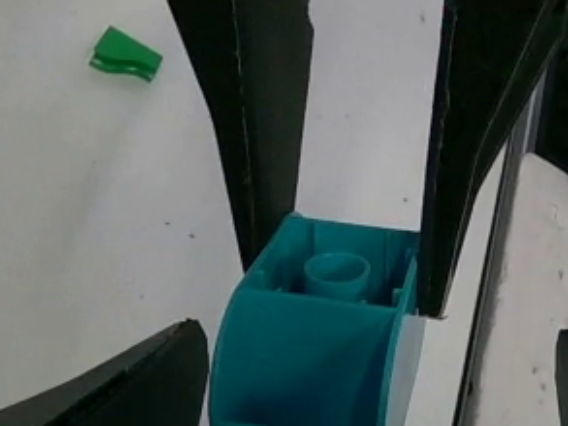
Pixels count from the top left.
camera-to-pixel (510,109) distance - 15.6 centimeters
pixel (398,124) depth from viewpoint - 50.4 centimeters
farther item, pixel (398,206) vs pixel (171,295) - pixel (398,206)
